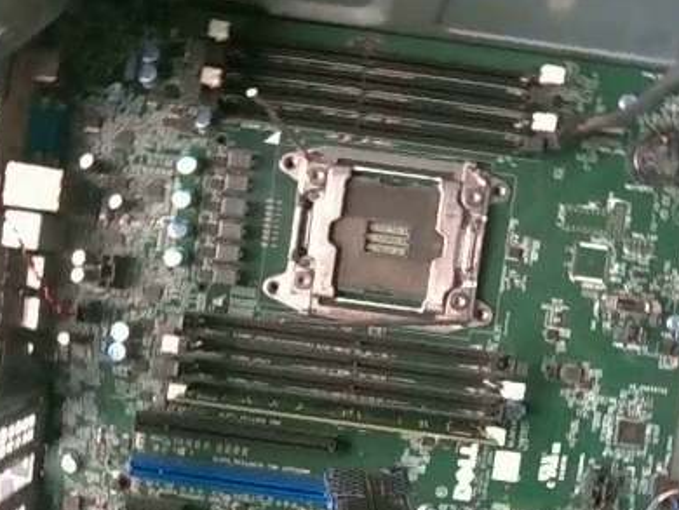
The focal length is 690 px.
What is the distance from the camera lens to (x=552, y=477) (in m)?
0.314

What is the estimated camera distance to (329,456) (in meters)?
0.314

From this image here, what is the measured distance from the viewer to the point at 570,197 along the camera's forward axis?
315 mm

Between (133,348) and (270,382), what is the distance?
0.066 m

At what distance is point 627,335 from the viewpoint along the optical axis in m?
0.313

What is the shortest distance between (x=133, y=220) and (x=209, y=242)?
0.037 meters

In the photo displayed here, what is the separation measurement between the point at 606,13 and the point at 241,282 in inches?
7.44

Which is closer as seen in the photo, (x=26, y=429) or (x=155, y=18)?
(x=26, y=429)

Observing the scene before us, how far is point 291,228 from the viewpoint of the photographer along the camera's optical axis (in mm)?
313

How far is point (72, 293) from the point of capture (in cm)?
31.5

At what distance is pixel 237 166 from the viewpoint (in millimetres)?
309

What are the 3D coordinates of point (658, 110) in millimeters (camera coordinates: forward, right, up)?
(316, 147, 66)

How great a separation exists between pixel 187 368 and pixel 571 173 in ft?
0.641

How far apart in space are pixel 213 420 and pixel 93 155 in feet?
0.434

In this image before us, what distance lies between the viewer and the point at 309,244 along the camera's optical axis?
1.020 feet

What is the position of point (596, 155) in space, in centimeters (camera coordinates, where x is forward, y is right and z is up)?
(31.5, 11.8, 4.5)

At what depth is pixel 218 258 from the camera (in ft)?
1.015

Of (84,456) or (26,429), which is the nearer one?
(26,429)

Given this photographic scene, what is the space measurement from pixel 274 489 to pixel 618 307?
17.6cm

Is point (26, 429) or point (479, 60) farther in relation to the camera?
point (479, 60)

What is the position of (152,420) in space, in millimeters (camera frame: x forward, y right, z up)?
(306, -84, -75)
